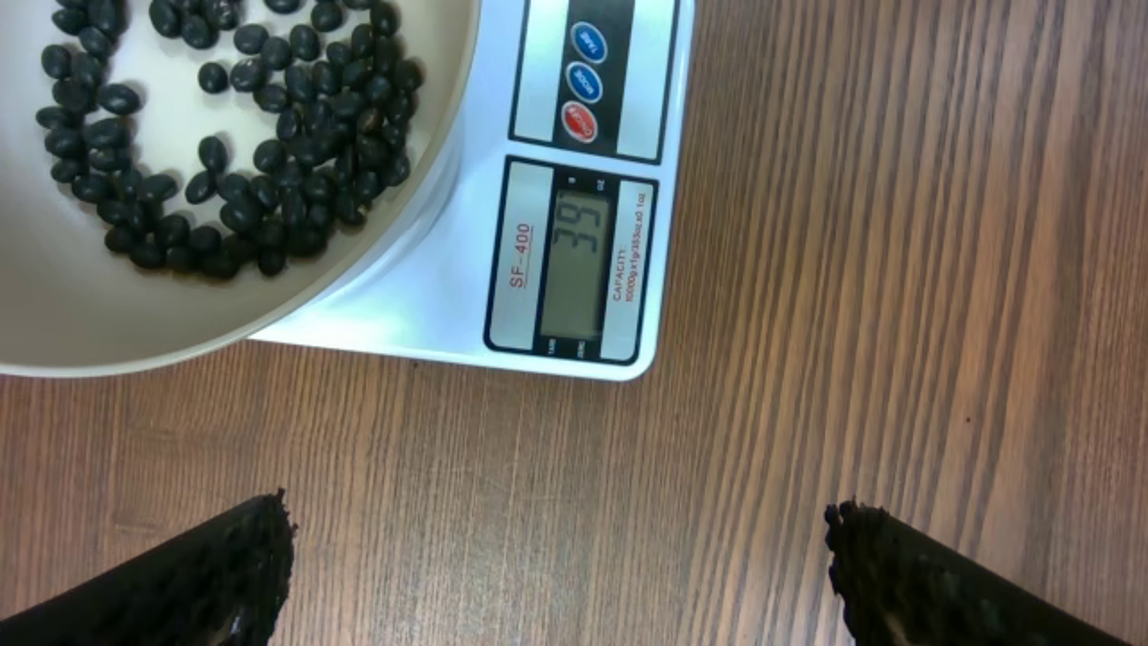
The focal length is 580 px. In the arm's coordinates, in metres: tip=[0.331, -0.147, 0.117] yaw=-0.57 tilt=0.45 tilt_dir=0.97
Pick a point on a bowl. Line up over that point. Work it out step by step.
Bowl: at (101, 316)
Where the gripper would land: (568, 412)
Offset right in the picture ≈ -0.123 m
Offset up in the picture ≈ 0.035 m
Picture right, in the arm's axes = (cos(yaw), sin(yaw)) = (cos(-0.57), sin(-0.57)) = (0.842, -0.540)
Picture up, in the arm's axes = (-sin(yaw), cos(yaw)) = (0.540, 0.842)
Move = offset right × picture right + offset up × picture up = -0.123 × (0.842, -0.540) + 0.035 × (0.540, 0.842) = (-0.085, 0.096) m
Goal = tip + move = (0.331, -0.147) + (-0.085, 0.096) = (0.246, -0.051) m
Distance to move = √((-0.085)² + 0.096²) = 0.128 m
Lined up to begin with (within 0.02 m)? 0.128 ≥ 0.02, so no
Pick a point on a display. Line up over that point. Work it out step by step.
Display: at (580, 239)
Where the gripper would land: (568, 412)
Offset right in the picture ≈ 0.003 m
Offset up in the picture ≈ 0.064 m
Picture right, in the arm's axes = (cos(yaw), sin(yaw)) = (cos(-0.57), sin(-0.57)) = (0.842, -0.540)
Picture up, in the arm's axes = (-sin(yaw), cos(yaw)) = (0.540, 0.842)
Move = offset right × picture right + offset up × picture up = 0.003 × (0.842, -0.540) + 0.064 × (0.540, 0.842) = (0.037, 0.052) m
Goal = tip + move = (0.331, -0.147) + (0.037, 0.052) = (0.368, -0.095) m
Distance to move = √(0.037² + 0.052²) = 0.064 m
Lined up to begin with (within 0.02 m)? 0.064 ≥ 0.02, so no
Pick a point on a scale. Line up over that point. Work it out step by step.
Scale: at (512, 284)
Where the gripper would land: (568, 412)
Offset right in the picture ≈ -0.020 m
Offset up in the picture ≈ 0.048 m
Picture right, in the arm's axes = (cos(yaw), sin(yaw)) = (cos(-0.57), sin(-0.57)) = (0.842, -0.540)
Picture up, in the arm's axes = (-sin(yaw), cos(yaw)) = (0.540, 0.842)
Move = offset right × picture right + offset up × picture up = -0.020 × (0.842, -0.540) + 0.048 × (0.540, 0.842) = (0.009, 0.051) m
Goal = tip + move = (0.331, -0.147) + (0.009, 0.051) = (0.340, -0.096) m
Distance to move = √(0.009² + 0.051²) = 0.052 m
Lined up to begin with (within 0.02 m)? 0.052 ≥ 0.02, so no
